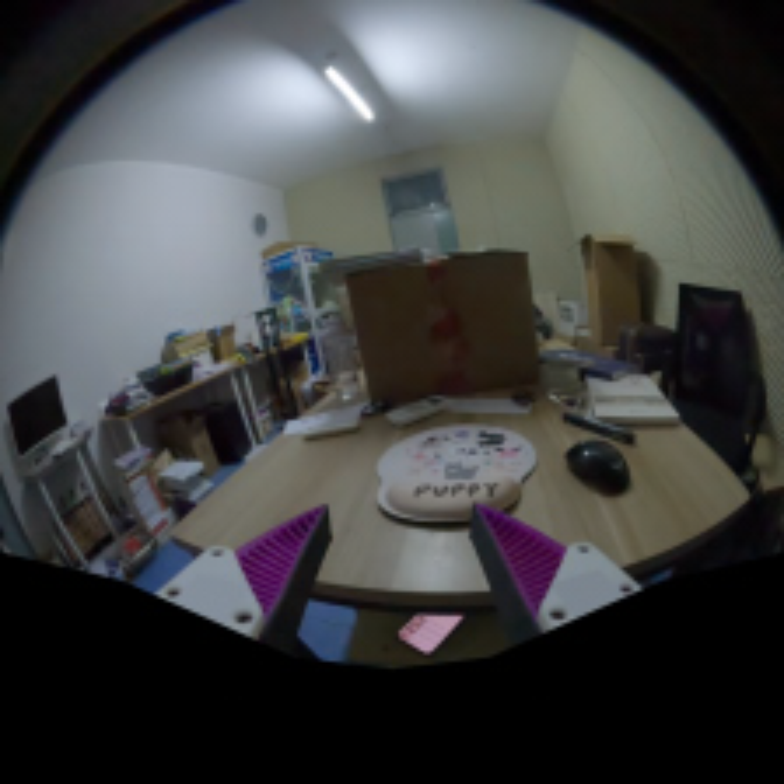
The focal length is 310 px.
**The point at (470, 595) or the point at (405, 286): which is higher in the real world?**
the point at (405, 286)

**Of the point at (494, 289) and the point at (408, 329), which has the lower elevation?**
the point at (408, 329)

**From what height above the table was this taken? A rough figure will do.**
9 inches

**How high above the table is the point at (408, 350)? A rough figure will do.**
5 inches

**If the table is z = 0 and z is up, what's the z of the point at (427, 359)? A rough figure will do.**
4 inches

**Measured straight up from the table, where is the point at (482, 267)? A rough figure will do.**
11 inches

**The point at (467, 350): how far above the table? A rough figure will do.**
4 inches

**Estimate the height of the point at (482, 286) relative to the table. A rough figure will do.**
9 inches

